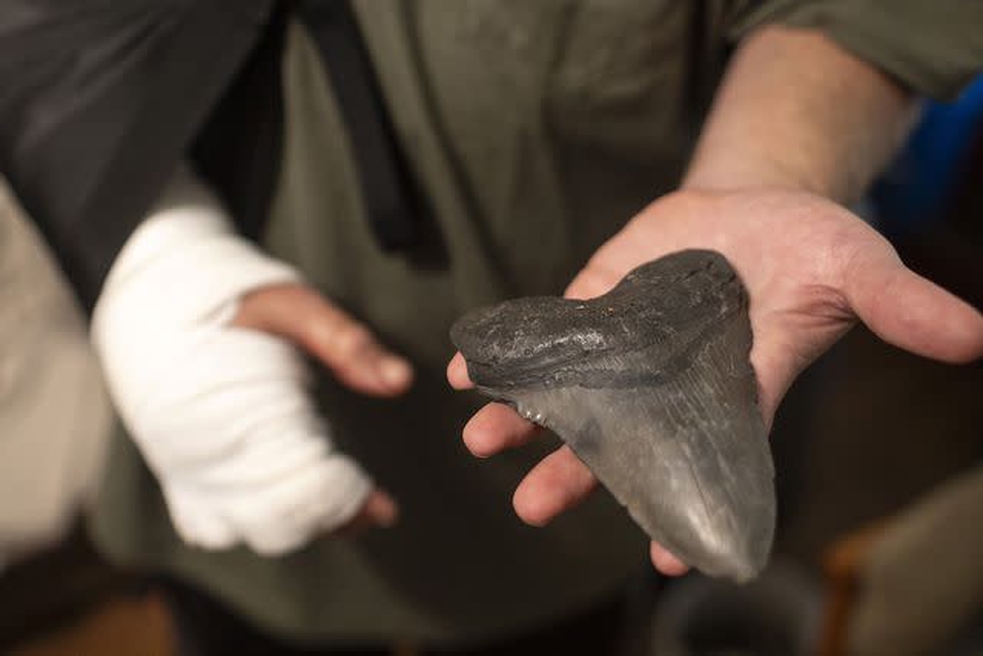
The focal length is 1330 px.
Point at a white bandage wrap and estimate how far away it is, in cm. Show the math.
Location: (215, 386)
Endpoints: (148, 217), (286, 549)
Span in pixels = √((286 − 148)² + (549 − 217)²) = 360 px
True span ≈ 13.5 cm
Distance = focal length × true span / span in pixels = 1330 × 13.5 / 360 = 49.9 cm
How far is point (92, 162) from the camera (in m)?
0.505
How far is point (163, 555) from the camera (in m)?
0.647
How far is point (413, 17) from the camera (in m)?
0.525
